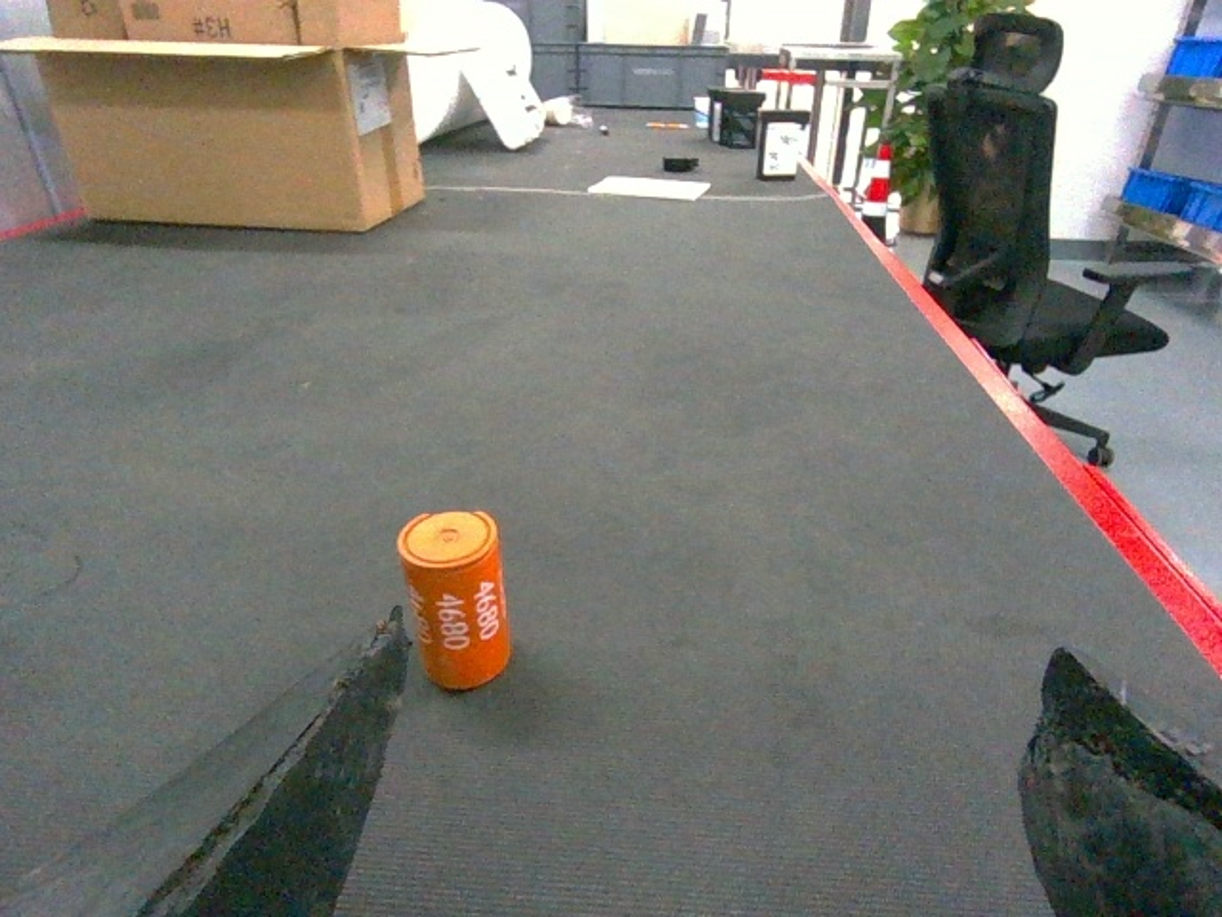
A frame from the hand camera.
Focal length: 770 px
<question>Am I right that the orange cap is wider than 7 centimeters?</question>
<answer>No</answer>
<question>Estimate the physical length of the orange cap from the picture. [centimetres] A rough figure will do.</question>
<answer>9 centimeters</answer>
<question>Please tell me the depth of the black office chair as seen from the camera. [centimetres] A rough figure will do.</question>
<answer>181 centimeters</answer>
